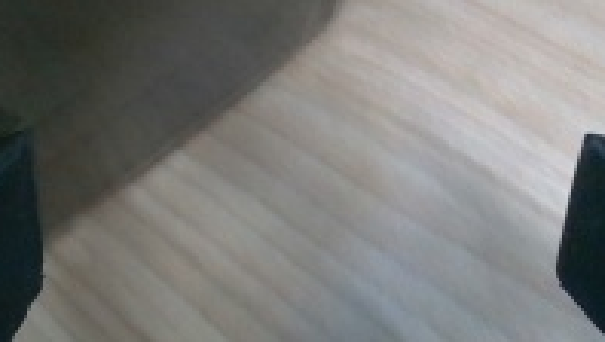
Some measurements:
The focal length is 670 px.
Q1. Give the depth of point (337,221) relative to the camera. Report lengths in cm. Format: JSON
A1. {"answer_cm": 14.2}

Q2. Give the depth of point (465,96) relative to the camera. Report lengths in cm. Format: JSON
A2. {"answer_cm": 16.2}

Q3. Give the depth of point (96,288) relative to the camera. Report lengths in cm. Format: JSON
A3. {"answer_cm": 12.9}

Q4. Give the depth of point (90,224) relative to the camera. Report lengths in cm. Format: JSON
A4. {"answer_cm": 13.6}

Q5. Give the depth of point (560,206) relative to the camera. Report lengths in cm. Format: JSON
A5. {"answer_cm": 14.9}

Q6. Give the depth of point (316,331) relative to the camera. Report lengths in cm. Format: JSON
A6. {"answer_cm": 12.9}

